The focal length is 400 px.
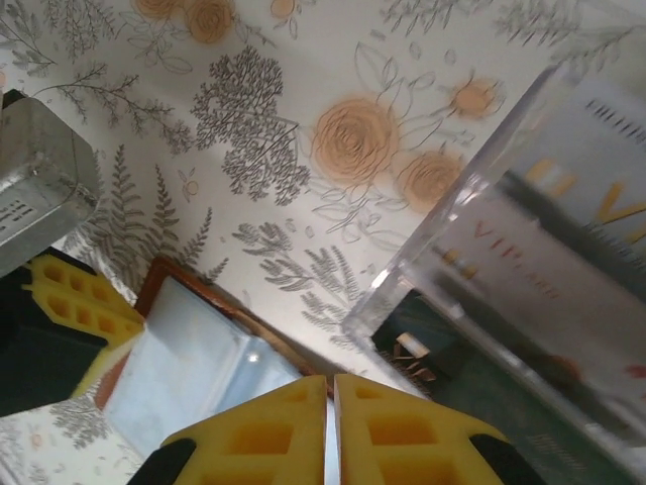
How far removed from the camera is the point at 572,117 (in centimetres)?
10.0

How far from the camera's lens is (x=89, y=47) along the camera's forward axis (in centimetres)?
23.6

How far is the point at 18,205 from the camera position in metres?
0.105

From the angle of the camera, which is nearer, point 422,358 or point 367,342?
point 422,358

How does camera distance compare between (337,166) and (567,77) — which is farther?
(337,166)

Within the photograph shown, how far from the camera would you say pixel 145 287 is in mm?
220

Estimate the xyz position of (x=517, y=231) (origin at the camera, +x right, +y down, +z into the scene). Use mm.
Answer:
(53, -3, 109)

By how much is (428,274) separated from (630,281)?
5.7 centimetres

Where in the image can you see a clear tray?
(454,232)

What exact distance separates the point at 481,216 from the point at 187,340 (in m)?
0.159

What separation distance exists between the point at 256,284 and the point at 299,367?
1.81 inches

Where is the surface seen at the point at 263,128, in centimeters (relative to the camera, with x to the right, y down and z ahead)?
(-3.1, -5.7, 19.7)

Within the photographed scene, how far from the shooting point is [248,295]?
0.664 feet

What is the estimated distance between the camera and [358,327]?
0.567 ft

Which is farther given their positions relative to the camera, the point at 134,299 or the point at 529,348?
the point at 134,299

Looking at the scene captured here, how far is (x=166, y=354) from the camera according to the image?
210 millimetres

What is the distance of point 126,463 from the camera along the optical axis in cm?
23.3

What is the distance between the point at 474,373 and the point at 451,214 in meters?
0.055
